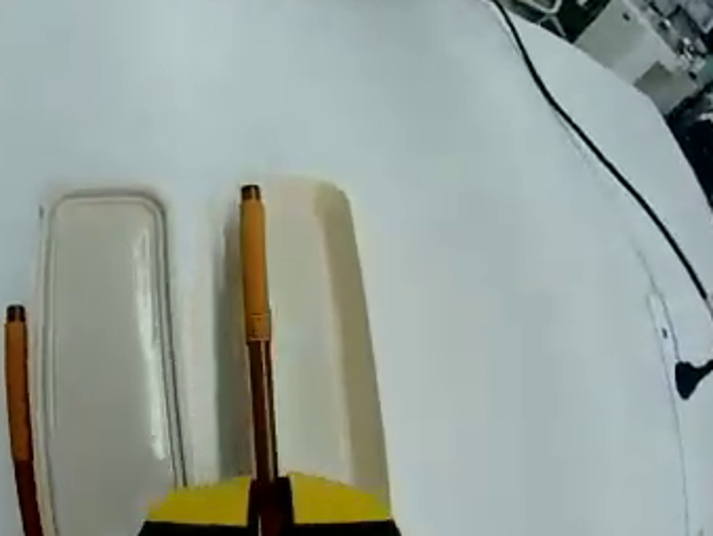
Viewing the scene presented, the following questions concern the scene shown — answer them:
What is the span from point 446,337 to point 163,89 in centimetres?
20.5

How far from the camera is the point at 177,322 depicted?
167mm

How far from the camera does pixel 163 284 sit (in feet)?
0.561

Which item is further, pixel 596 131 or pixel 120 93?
pixel 596 131

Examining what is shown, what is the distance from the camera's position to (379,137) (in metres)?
0.275

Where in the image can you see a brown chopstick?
[253, 312]

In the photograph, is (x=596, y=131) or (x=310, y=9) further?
(x=596, y=131)

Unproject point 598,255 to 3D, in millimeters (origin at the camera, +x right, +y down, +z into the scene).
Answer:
(213, -12, 348)

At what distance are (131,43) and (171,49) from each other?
0.026 m

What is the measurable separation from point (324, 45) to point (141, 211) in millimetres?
199

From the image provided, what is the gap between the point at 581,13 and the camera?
9.271 feet

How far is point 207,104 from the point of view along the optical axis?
0.226 m

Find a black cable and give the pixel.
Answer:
(623, 183)

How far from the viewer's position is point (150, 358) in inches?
6.13

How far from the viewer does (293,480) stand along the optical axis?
3.90 inches

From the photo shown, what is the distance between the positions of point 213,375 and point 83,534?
3.24 inches

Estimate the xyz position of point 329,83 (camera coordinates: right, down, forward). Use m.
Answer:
(-0.014, -0.123, 0.280)

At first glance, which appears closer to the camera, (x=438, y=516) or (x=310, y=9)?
(x=438, y=516)

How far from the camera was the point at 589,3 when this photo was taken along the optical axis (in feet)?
9.006
